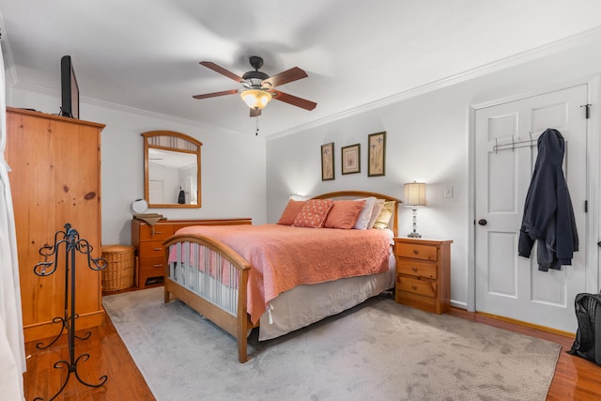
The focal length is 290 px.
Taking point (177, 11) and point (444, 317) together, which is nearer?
point (177, 11)

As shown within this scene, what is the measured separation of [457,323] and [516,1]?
256 cm

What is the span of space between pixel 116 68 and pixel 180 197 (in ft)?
6.96

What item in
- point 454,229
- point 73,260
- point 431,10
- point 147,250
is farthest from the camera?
point 147,250

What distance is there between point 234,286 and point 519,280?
8.44 ft

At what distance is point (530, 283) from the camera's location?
2609mm

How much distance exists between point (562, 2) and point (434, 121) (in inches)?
56.0

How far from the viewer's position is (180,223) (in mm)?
4145

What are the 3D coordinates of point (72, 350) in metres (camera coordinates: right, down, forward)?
(-1.36, 0.90, 1.73)

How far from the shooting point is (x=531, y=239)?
98.3 inches

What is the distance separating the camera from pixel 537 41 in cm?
245

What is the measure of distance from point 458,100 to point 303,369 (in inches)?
118

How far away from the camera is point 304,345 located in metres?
2.18

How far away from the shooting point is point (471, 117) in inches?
118

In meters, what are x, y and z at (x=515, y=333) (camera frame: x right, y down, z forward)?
(1.80, 1.12, 2.42)

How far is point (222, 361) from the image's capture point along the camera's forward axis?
196cm

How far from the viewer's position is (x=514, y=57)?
8.81ft

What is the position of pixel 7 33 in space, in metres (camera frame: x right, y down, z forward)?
(-2.36, -1.34, 2.32)

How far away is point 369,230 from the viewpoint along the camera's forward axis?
3227 mm

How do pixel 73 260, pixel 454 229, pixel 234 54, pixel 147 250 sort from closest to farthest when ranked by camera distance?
pixel 73 260 → pixel 234 54 → pixel 454 229 → pixel 147 250

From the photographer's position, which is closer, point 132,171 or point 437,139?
point 437,139

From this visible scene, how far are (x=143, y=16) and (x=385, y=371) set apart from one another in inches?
117
